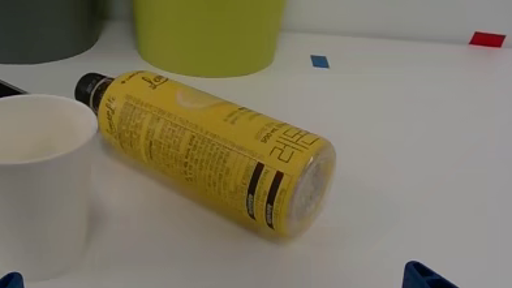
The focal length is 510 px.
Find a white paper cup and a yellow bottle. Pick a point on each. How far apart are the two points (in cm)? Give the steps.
White paper cup: pixel (28, 177), depth ≈ 23.4 cm
Yellow bottle: pixel (252, 168), depth ≈ 29.5 cm
Offset in the image plane ≈ 10.7 cm
Depth offset = 29.5 − 23.4 = 6.1 cm
Distance = √(offset in the image plane² + depth offset²) = √(10.7² + 6.1²) = 12.3 cm
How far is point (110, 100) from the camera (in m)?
0.362
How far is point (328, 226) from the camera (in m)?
0.336
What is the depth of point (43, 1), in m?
0.503
